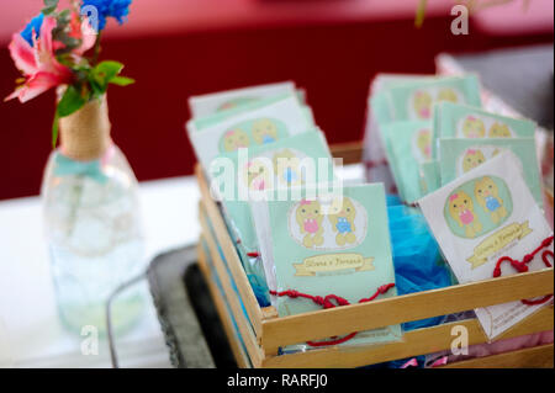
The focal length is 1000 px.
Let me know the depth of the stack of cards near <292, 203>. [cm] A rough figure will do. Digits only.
70
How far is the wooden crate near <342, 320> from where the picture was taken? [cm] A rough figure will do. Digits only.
68
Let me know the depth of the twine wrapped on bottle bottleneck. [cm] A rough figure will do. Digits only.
79
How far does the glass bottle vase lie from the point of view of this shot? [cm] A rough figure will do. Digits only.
82
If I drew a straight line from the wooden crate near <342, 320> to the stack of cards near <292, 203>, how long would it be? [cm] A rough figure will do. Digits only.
9
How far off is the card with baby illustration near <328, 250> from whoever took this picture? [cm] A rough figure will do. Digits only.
71
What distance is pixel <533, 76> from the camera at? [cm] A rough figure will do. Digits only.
98
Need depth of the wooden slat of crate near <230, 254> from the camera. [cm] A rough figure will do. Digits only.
74
